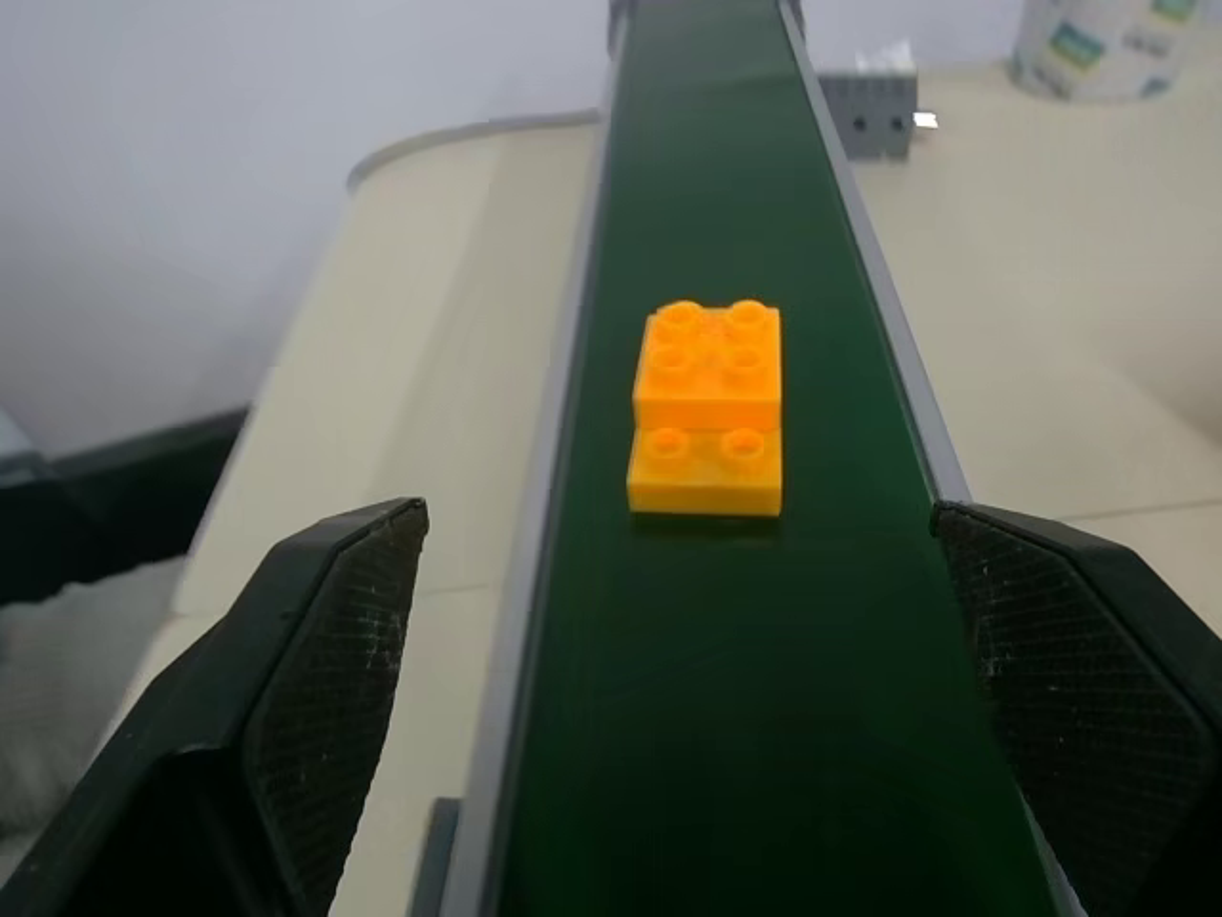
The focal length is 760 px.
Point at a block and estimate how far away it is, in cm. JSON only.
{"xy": [709, 407], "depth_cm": 14.5}
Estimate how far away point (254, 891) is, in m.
0.061
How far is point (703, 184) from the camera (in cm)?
25.0
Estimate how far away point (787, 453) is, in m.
0.156
